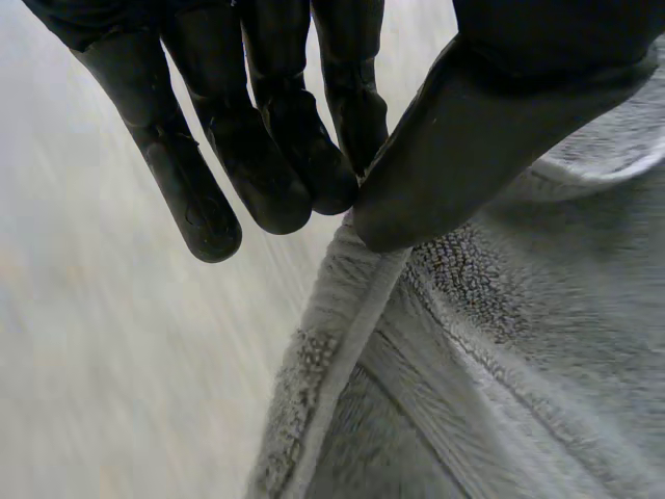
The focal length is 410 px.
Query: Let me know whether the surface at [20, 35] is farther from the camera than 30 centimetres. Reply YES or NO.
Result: YES
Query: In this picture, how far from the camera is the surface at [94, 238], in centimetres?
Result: 50.0 centimetres
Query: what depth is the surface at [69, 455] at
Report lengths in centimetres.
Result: 46.8 centimetres
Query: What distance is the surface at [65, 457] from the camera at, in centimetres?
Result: 46.6 centimetres
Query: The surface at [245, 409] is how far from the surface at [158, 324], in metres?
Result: 0.164 metres
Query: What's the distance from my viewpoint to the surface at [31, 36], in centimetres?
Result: 48.5 centimetres
